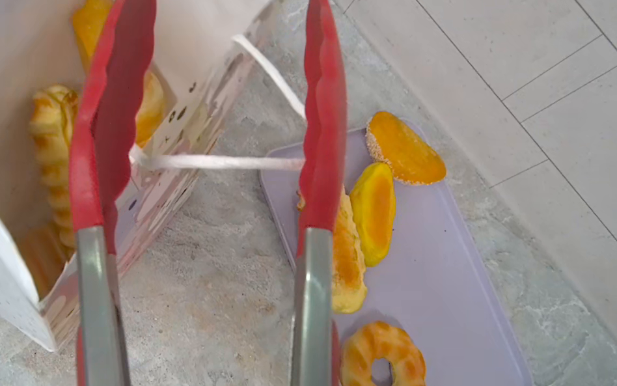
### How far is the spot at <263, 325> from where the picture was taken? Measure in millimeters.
462 millimeters

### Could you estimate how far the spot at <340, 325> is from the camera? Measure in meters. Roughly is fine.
0.51 meters

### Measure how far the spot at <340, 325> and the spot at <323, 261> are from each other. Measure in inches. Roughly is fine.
17 inches

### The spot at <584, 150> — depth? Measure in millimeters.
656 millimeters

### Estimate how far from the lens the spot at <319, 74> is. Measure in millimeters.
120 millimeters

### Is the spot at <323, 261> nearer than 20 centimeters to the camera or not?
yes

